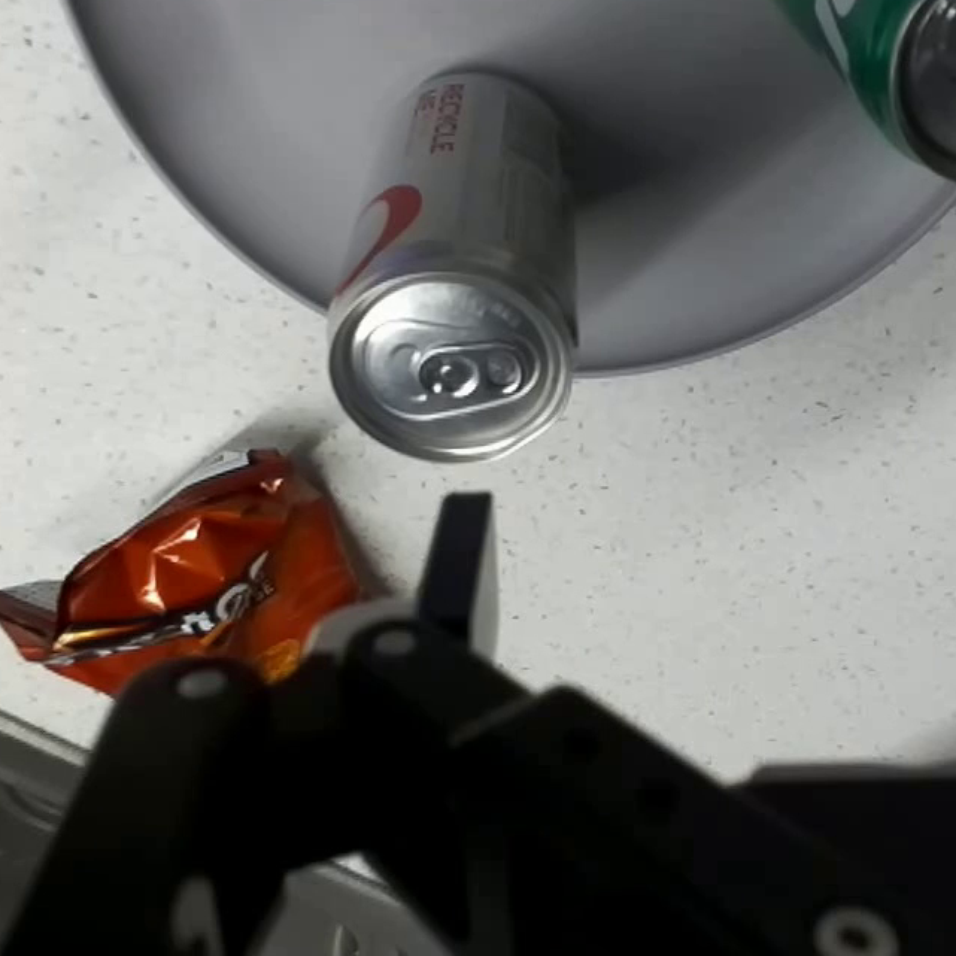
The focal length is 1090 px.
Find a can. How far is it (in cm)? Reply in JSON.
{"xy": [451, 312], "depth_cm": 22.8}
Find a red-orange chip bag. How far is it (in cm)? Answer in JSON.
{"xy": [219, 577], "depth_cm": 35.4}
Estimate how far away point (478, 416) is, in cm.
24.1
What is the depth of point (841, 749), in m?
0.517
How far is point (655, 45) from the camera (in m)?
0.305
